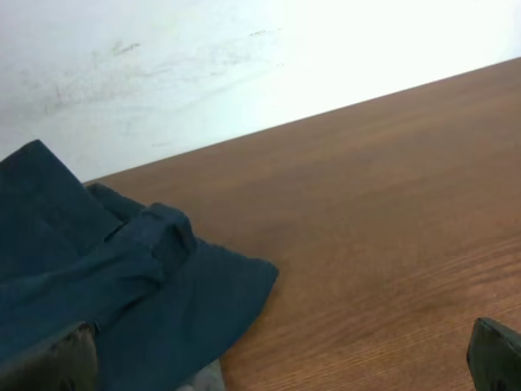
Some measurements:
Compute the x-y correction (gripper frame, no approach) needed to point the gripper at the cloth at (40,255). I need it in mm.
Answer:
You'd move 178mm left and 83mm down.
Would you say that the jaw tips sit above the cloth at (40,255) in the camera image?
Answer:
No.
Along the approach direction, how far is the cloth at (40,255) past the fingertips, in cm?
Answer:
Around 16.2cm to go.
